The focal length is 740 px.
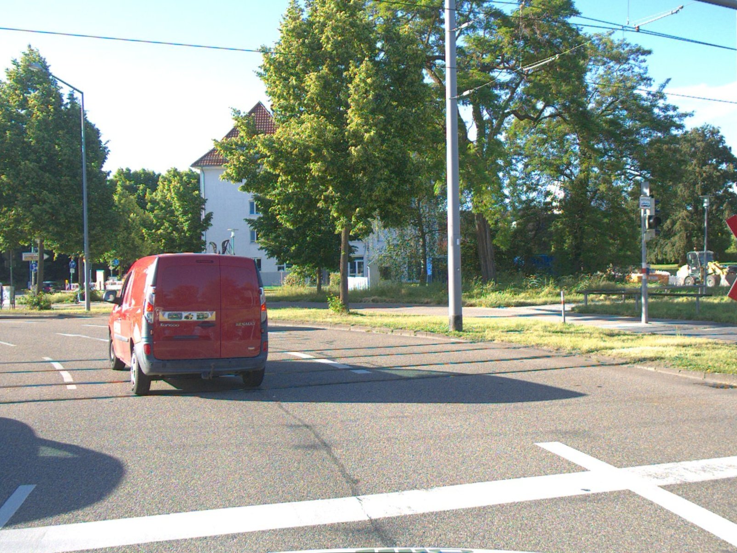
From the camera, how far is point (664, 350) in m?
13.8

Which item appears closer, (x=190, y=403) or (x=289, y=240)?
(x=190, y=403)

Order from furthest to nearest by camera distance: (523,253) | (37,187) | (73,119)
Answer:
(523,253), (73,119), (37,187)

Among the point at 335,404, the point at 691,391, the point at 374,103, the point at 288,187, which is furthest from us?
the point at 288,187

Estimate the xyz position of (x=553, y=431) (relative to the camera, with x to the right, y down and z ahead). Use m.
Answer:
(1.79, 1.42, 7.17)

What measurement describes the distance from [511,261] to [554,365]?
105 feet

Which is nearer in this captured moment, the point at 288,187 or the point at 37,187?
the point at 288,187

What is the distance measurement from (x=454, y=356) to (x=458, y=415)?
224 inches

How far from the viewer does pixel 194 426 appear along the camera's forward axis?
7518 millimetres

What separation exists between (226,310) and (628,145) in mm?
31487

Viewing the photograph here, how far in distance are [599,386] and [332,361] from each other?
191 inches

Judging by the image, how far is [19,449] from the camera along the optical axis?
6620mm

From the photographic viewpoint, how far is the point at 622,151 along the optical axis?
39039mm

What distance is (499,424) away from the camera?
296 inches

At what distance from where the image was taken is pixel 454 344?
16071 mm

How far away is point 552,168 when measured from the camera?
36795 mm

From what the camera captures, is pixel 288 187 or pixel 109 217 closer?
pixel 288 187

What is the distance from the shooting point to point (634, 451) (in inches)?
249

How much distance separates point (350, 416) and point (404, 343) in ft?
27.8

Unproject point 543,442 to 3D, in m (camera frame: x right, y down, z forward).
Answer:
(1.57, 1.42, 6.67)

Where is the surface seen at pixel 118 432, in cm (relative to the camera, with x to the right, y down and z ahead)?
(-247, 147, 738)

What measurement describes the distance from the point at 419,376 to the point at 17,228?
3512cm

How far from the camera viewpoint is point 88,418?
8.08 metres
